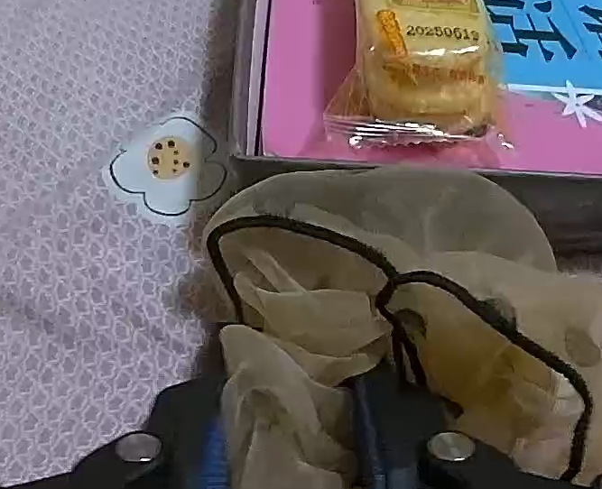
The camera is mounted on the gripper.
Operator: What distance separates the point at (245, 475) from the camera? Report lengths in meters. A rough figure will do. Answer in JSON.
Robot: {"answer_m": 0.09}
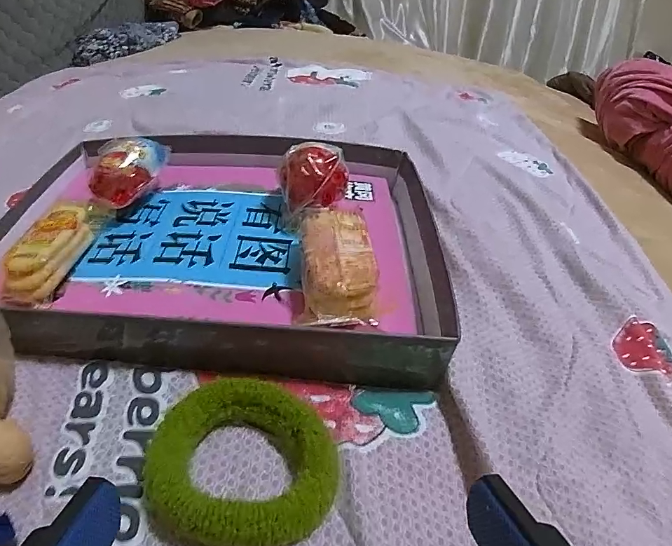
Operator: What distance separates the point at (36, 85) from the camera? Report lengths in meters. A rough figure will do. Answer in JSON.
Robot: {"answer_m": 0.64}
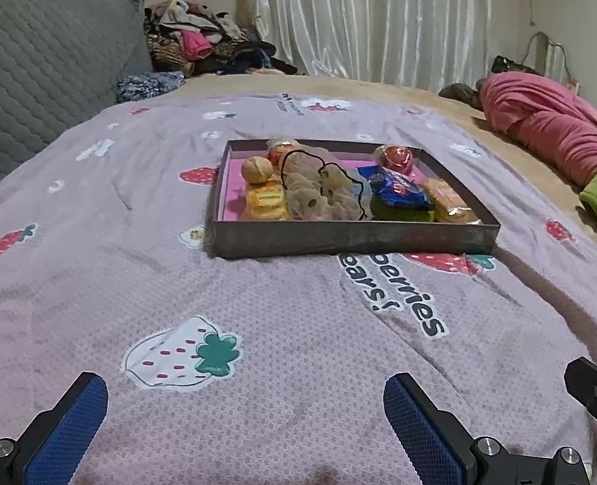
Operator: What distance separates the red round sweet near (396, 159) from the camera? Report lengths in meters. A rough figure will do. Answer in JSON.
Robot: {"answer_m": 0.42}
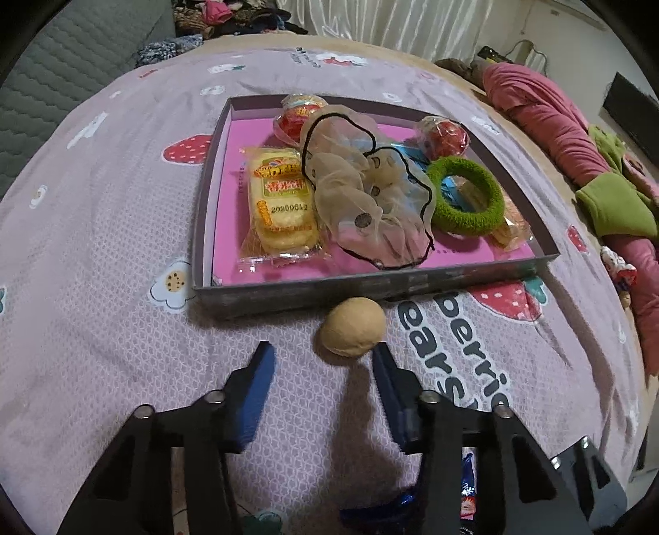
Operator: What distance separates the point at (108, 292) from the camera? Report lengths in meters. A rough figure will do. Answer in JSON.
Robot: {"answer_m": 0.12}
